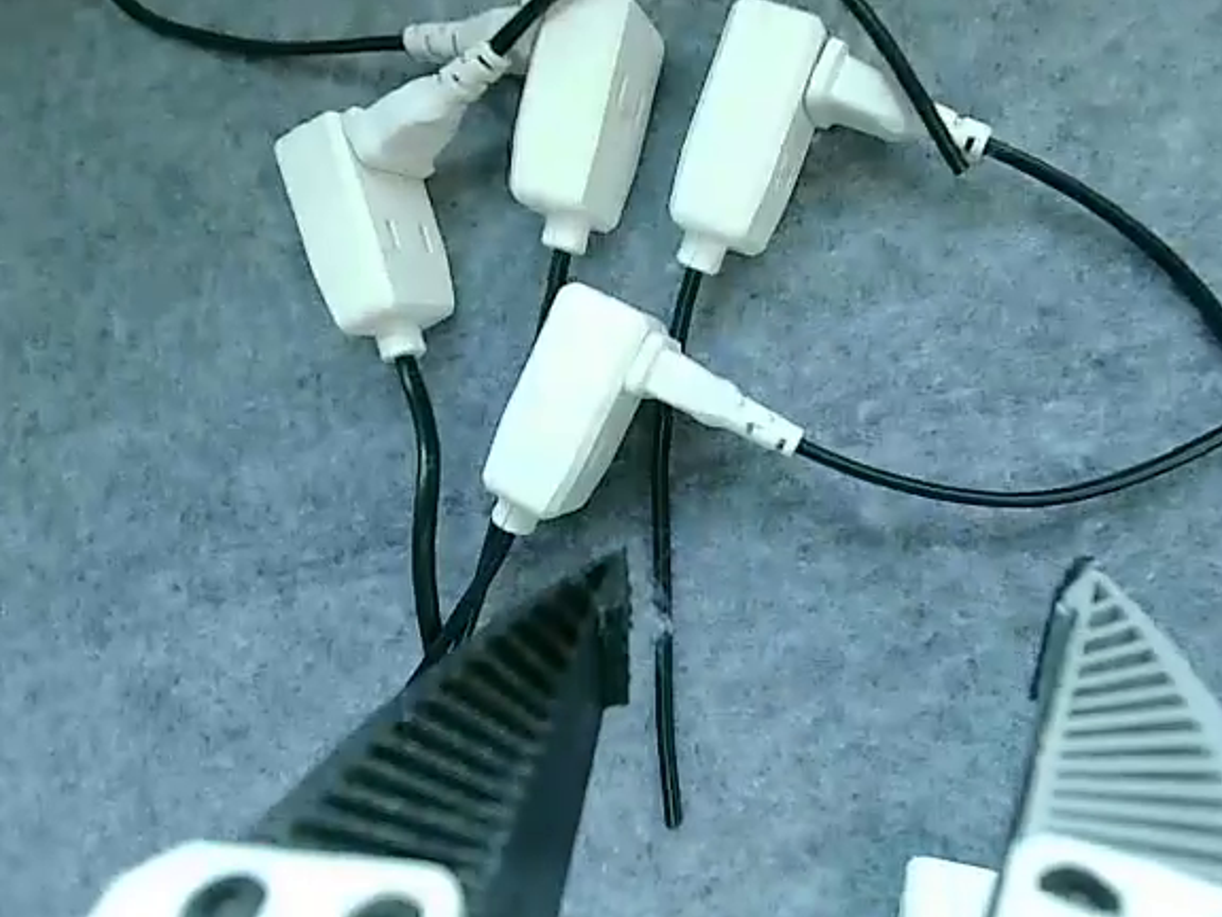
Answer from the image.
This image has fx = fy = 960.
Q1. Quick question, how long is the white socket block at (747, 143)?
(A) 8.5 centimeters (B) 5.6 centimeters
A1. B

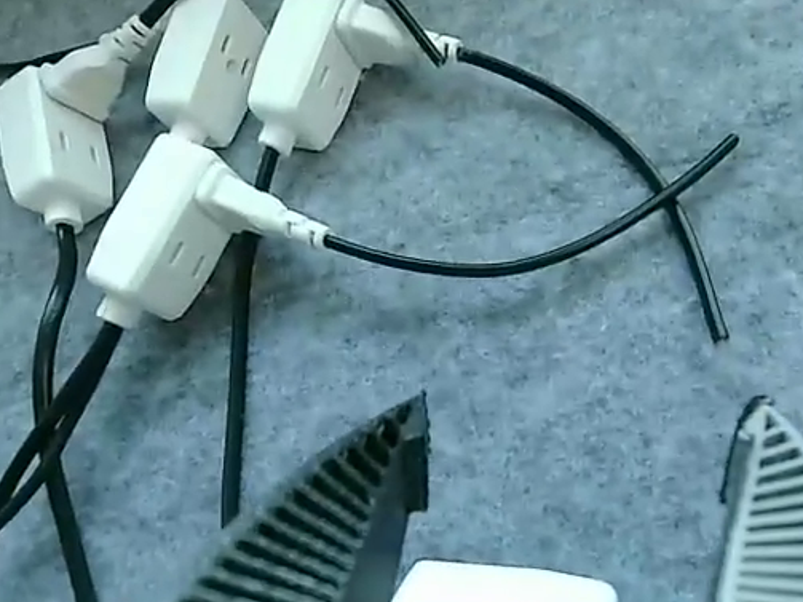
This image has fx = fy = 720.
Q2. Quick question, how long is the plug at (56, 163)?
(A) 2.8 centimeters (B) 7.3 centimeters (C) 1.7 centimeters (D) 4.5 centimeters
A2. D

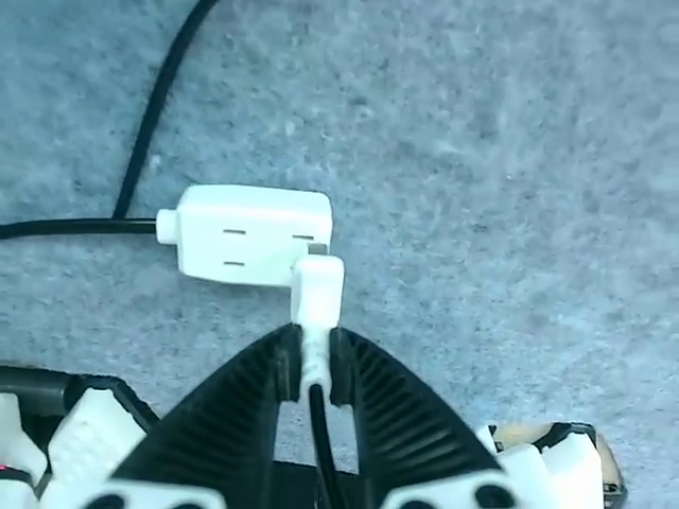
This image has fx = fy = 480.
Q3. Quick question, how long is the white plug at (234, 233)?
(A) 8.6 centimeters (B) 5.7 centimeters
A3. B

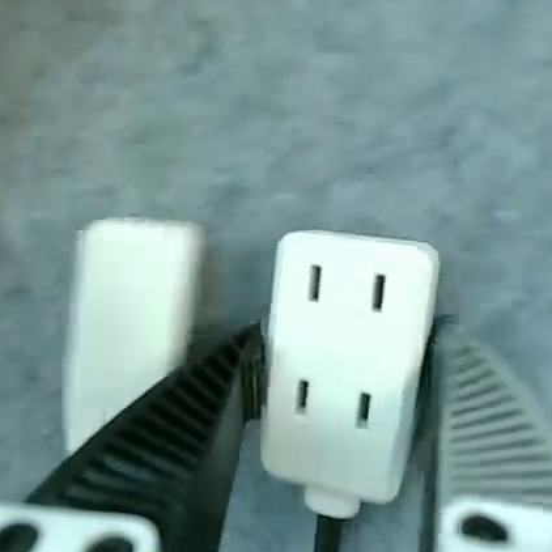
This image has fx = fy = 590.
Q4. Quick question, how long is the white moulded plastic outlet block at (353, 297)?
(A) 5.5 centimeters (B) 9.3 centimeters
A4. A

